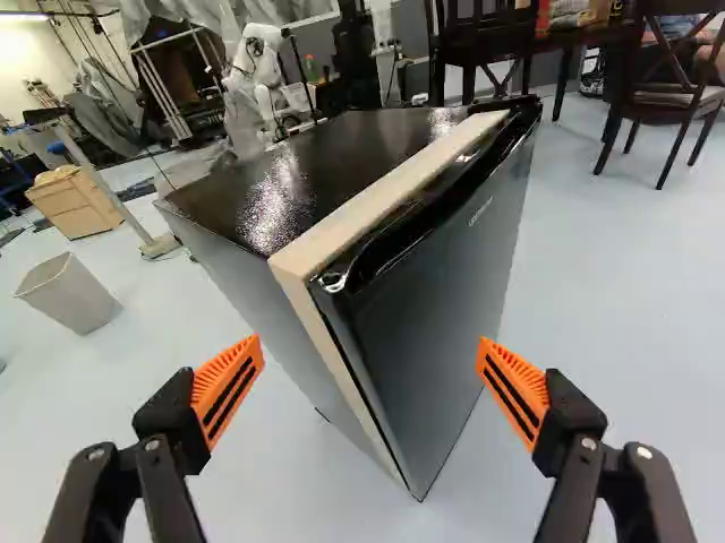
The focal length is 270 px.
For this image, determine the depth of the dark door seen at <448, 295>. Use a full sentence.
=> Relative to the camera, the dark door seen at <448, 295> sits at a depth of 0.352 metres.
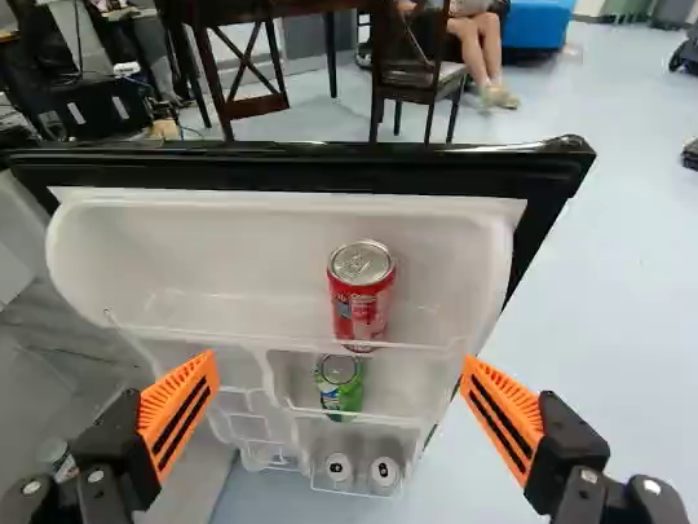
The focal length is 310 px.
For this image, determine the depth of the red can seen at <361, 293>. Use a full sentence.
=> Relative to the camera, the red can seen at <361, 293> sits at a depth of 0.236 metres.
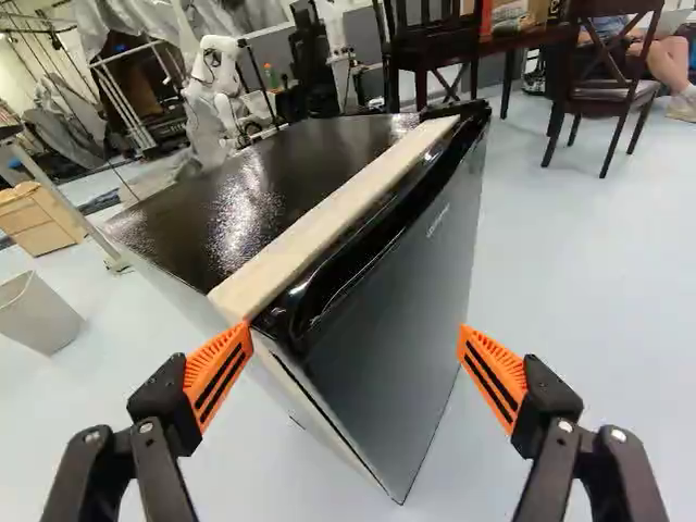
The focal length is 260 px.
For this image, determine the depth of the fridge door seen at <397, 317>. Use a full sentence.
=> Relative to the camera, the fridge door seen at <397, 317> sits at a depth of 0.300 metres.
